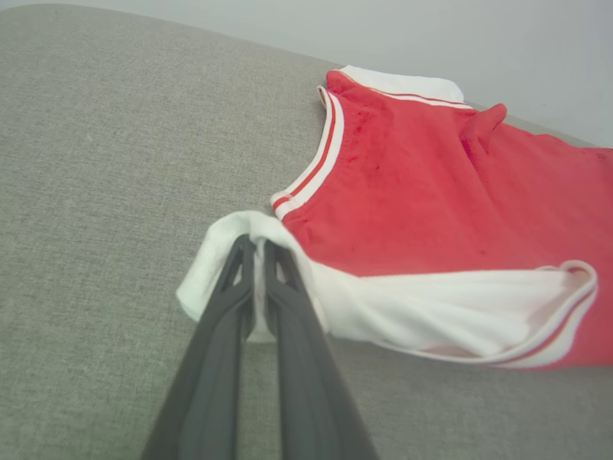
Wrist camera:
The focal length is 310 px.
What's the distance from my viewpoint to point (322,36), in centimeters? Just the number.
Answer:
53.1
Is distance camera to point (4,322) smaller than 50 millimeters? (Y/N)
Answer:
N
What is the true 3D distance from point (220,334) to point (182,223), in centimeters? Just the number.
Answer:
12.2
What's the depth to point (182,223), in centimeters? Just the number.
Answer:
17.3
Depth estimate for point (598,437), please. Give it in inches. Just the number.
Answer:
7.2
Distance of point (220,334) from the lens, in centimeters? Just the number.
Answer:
6.7
